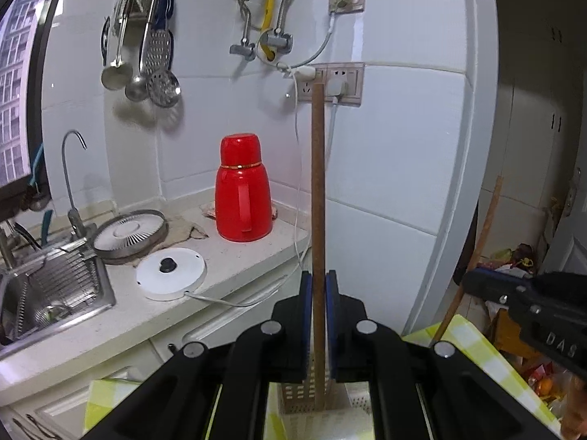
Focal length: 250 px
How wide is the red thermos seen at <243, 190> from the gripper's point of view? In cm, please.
Roughly 12.5 cm.

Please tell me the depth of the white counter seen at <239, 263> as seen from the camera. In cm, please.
I'd say 49.2 cm.

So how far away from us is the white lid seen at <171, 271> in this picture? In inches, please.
Estimated at 16.0 in.

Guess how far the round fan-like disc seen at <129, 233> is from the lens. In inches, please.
Approximately 18.6 in.

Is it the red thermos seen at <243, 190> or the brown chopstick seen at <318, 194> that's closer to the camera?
The brown chopstick is nearer the lens.

